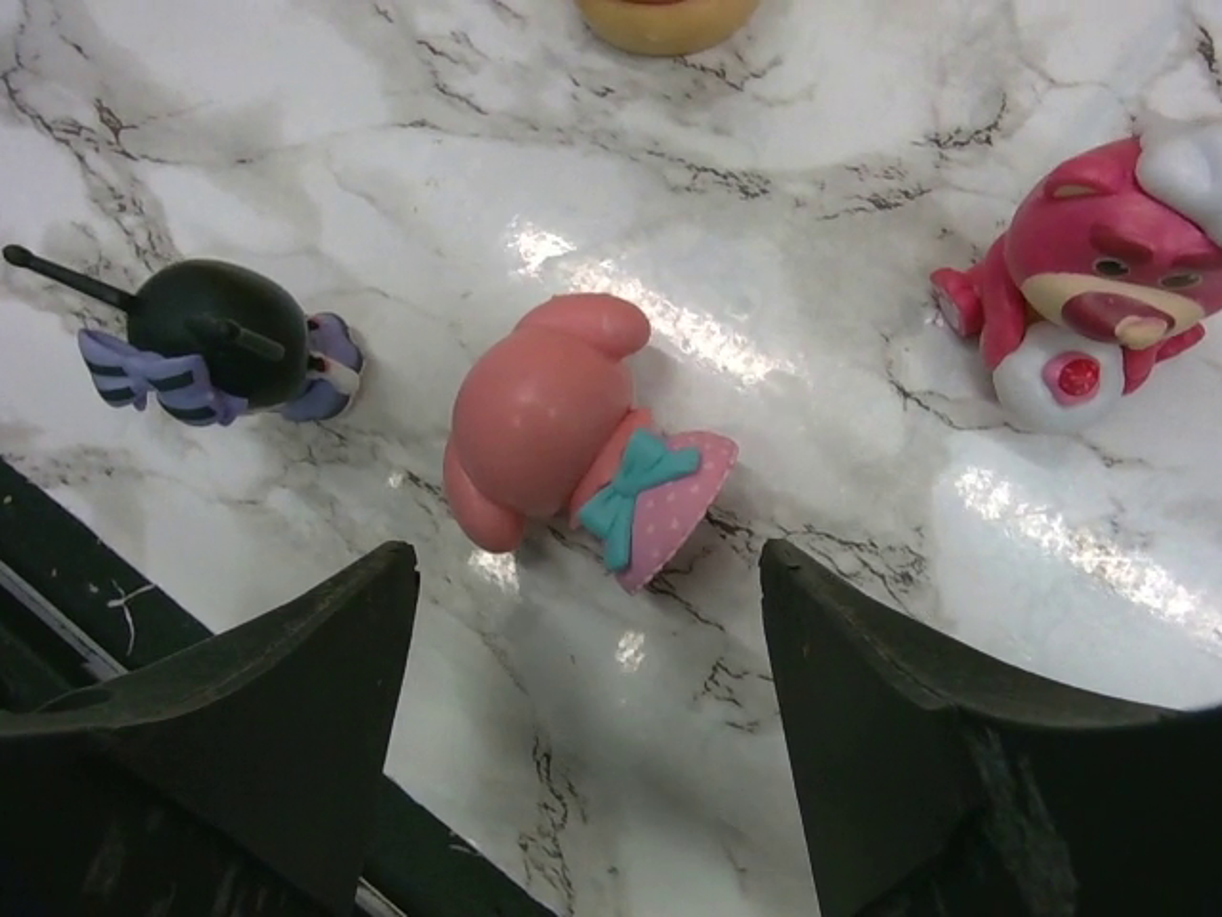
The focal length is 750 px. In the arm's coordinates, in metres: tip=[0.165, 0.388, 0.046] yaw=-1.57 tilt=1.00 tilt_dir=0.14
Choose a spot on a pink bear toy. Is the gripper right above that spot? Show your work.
Pink bear toy: at (548, 438)
Going straight down, the gripper lands at: (619, 559)
Gap right in the image ≈ -0.006 m
Gap up in the image ≈ 0.024 m
Image right, in the arm's axes = (cos(yaw), sin(yaw)) = (cos(-1.57), sin(-1.57)) = (0.001, -1.000)
Image up, in the arm's axes = (-sin(yaw), cos(yaw)) = (1.000, 0.001)
Move = gap right × image right + gap up × image up = -0.006 × (0.001, -1.000) + 0.024 × (1.000, 0.001) = (0.024, 0.006) m
New position = tip + move = (0.165, 0.388) + (0.024, 0.006) = (0.189, 0.394) m
Length of the move = √(0.024² + 0.006²) = 0.025 m
Lined up (within 0.02 m)? 0.025 ≥ 0.02, so no
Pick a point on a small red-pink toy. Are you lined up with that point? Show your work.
Small red-pink toy: at (1096, 287)
Going straight down, the gripper lands at: (619, 559)
Gap right in the image ≈ 0.090 m
Gap up in the image ≈ 0.043 m
Image right, in the arm's axes = (cos(yaw), sin(yaw)) = (cos(-1.57), sin(-1.57)) = (0.001, -1.000)
Image up, in the arm's axes = (-sin(yaw), cos(yaw)) = (1.000, 0.001)
Move = gap right × image right + gap up × image up = 0.090 × (0.001, -1.000) + 0.043 × (1.000, 0.001) = (0.043, -0.090) m
New position = tip + move = (0.165, 0.388) + (0.043, -0.090) = (0.208, 0.298) m
Length of the move = √(0.043² + (-0.090)²) = 0.100 m
Lined up (within 0.02 m)? 0.100 ≥ 0.02, so no
